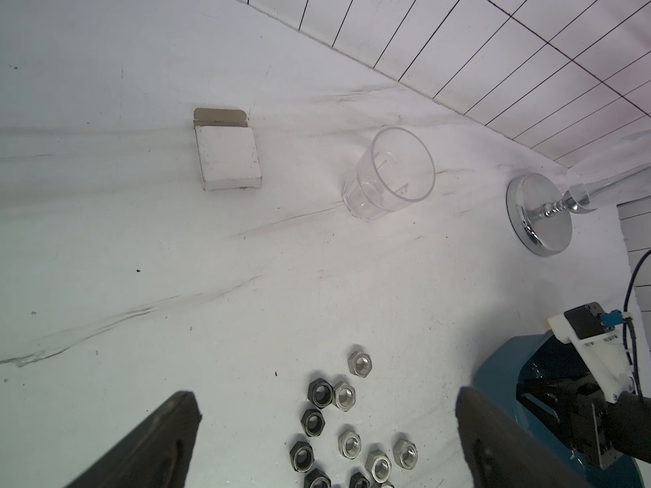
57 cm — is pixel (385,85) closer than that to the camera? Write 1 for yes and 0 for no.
1
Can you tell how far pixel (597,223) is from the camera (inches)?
around 24.3 in
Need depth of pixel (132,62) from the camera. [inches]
around 11.4 in
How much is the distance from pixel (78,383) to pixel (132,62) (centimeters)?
around 30.0 cm
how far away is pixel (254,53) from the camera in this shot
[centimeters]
around 35.7 cm
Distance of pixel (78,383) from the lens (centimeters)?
around 21.4 cm
